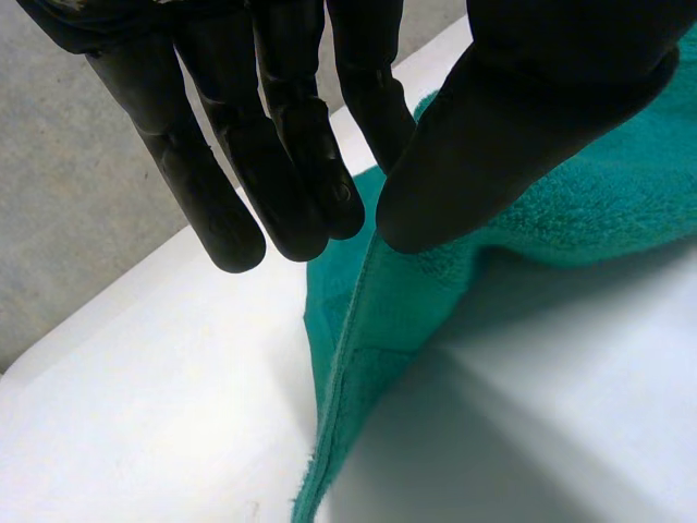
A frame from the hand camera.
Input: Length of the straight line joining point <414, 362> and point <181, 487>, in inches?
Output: around 6.2 in
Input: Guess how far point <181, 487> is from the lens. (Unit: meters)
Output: around 0.249 m
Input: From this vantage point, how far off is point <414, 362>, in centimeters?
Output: around 22.0 cm
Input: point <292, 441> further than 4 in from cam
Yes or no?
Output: yes
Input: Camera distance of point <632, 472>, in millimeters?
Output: around 147 mm
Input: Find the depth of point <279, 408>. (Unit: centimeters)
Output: around 25.9 cm
